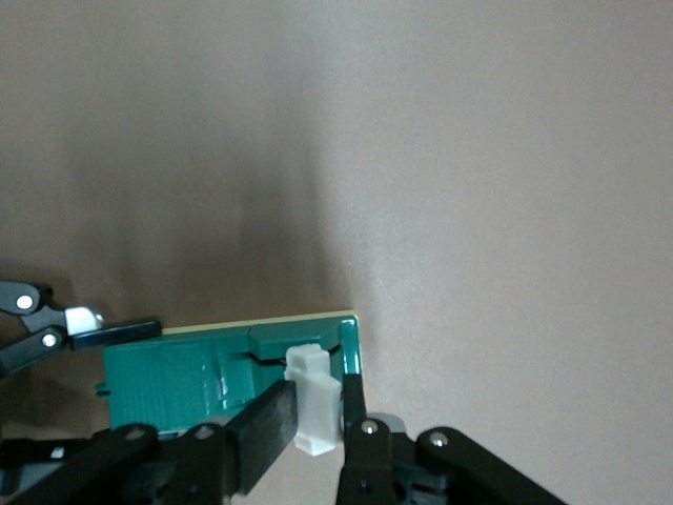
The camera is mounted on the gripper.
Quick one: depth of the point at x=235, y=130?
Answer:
The camera sees the point at x=235, y=130 at a depth of 213 mm.
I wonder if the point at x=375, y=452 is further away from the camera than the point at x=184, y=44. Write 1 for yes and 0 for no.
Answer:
0
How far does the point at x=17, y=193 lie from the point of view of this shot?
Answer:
The camera is separated from the point at x=17, y=193 by 205 mm.
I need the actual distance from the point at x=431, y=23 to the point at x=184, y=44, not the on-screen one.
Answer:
The direct distance between the point at x=431, y=23 and the point at x=184, y=44 works out to 132 mm.
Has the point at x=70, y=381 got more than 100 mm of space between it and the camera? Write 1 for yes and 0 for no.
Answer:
1
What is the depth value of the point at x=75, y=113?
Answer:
The camera is separated from the point at x=75, y=113 by 206 mm.
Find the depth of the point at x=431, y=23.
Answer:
As far as I can tell, the point at x=431, y=23 is 219 mm from the camera.
